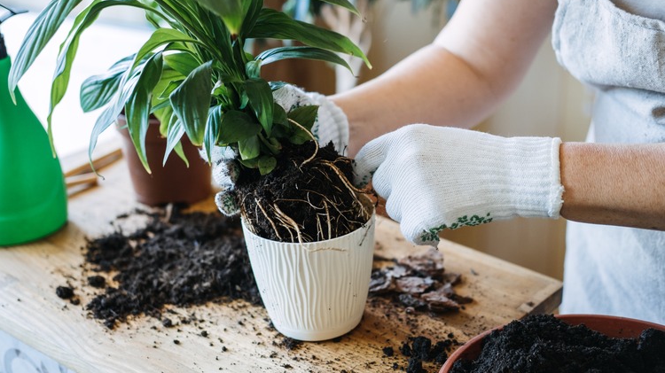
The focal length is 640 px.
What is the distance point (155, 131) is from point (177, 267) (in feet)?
0.95

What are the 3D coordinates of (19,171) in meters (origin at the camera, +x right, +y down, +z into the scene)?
(-0.57, -0.03, 1.16)

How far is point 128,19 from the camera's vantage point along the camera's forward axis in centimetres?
231

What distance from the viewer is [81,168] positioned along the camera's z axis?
4.88 ft

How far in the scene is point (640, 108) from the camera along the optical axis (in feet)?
3.03

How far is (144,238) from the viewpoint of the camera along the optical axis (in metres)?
1.23

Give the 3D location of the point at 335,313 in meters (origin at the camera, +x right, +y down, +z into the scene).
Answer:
(0.00, 0.18, 0.90)

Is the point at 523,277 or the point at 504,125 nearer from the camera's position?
the point at 523,277

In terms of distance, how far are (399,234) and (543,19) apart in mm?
470

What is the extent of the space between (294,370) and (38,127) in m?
0.69

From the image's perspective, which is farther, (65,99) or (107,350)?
(65,99)

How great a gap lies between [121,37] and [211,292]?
1549mm

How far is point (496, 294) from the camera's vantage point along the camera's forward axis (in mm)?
1032

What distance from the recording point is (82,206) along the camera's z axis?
1349mm

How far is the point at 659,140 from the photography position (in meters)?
0.91

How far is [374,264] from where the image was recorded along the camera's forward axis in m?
1.13

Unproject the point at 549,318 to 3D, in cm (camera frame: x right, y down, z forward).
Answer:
(26, 16, 77)

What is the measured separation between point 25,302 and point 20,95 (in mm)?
380

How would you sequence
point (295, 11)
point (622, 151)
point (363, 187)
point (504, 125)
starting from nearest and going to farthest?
point (622, 151)
point (363, 187)
point (295, 11)
point (504, 125)

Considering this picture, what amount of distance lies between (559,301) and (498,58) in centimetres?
44

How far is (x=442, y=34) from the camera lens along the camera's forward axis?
1.24m

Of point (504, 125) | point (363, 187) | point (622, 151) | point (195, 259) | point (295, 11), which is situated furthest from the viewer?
point (504, 125)

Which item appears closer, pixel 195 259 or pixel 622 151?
pixel 622 151
